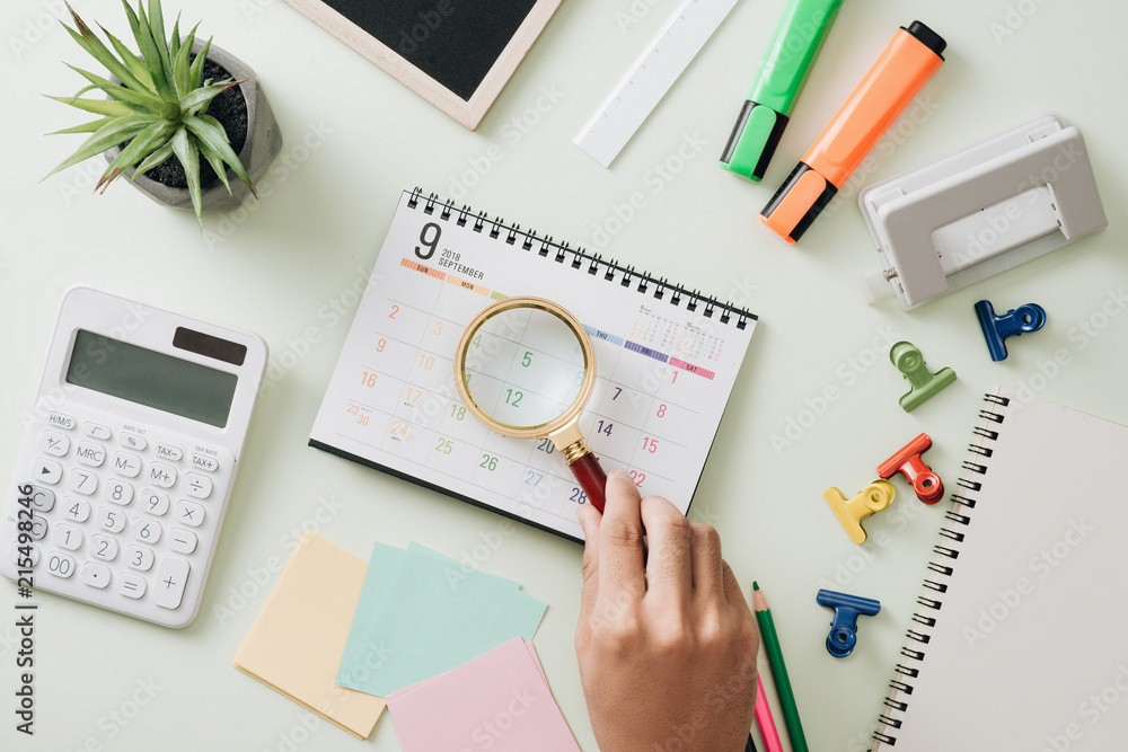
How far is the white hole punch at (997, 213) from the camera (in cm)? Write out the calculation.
Opposite edges: (861, 282), (1097, 187)
Real span across the line of sight ≈ 12.9 cm
Apparent span = √((1097 - 861)² + (282 - 187)²) = 254 px
Focal length ≈ 1510 px
Distance from the camera = focal length × real span / apparent span = 1510 × 12.9 / 254 = 76.7 cm
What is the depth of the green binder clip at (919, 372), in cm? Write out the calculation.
Opposite edges: (895, 342), (933, 396)
Real span across the line of sight ≈ 3.4 cm
Apparent span = √((933 - 895)² + (396 - 342)²) = 66 px
Distance from the camera = focal length × real span / apparent span = 1510 × 3.4 / 66 = 77.8 cm
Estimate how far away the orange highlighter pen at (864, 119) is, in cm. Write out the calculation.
Opposite edges: (932, 30), (778, 234)
Real span across the line of sight ≈ 12.9 cm
Apparent span = √((932 - 778)² + (234 - 30)²) = 256 px
Distance from the camera = focal length × real span / apparent span = 1510 × 12.9 / 256 = 76.1 cm
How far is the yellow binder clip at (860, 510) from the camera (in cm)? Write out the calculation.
Opposite edges: (839, 520), (893, 486)
Real span across the line of sight ≈ 3.3 cm
Apparent span = √((893 - 839)² + (520 - 486)²) = 64 px
Distance from the camera = focal length × real span / apparent span = 1510 × 3.3 / 64 = 77.9 cm
